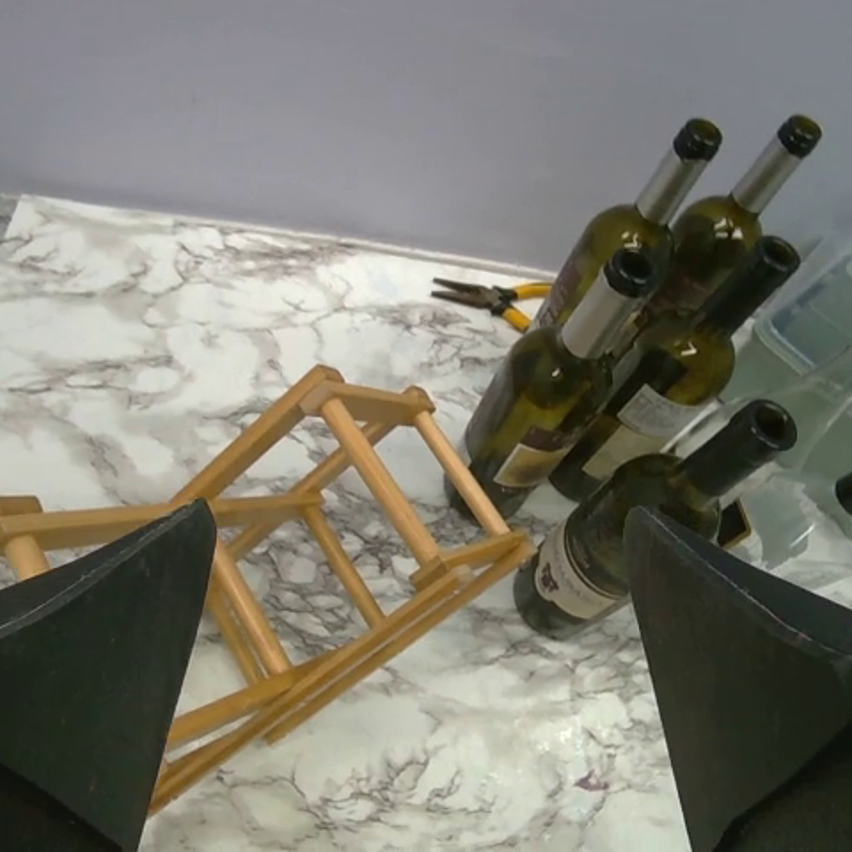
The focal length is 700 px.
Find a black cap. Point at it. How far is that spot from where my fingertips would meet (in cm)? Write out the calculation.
Where the fingertips would meet: pixel (418, 523), depth ≈ 14.9 cm
Black cap: pixel (698, 141), depth ≈ 45.0 cm
Forward = object depth - fingertip depth = 45.0 - 14.9 = 30.1 cm
Right of the fingertips ≈ 16.9 cm
Down from the fingertips ≈ -21.0 cm
Straight-line distance = √(forward² + right² + down²) = √(30.1² + 16.9² + (-21.0)²) = 40.4 cm
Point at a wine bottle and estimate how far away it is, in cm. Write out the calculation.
Pixel: (639, 222)
Edges: (608, 208), (663, 261)
Apparent size = √((663 - 608)² + (261 - 208)²) = 76 px
True size ≈ 5.8 cm
Distance from the camera = focal length · true size / apparent size = 700 · 5.8 / 76 = 53.4 cm
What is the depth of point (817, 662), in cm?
7.2
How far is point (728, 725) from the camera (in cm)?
9.6
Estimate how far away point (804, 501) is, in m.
0.463
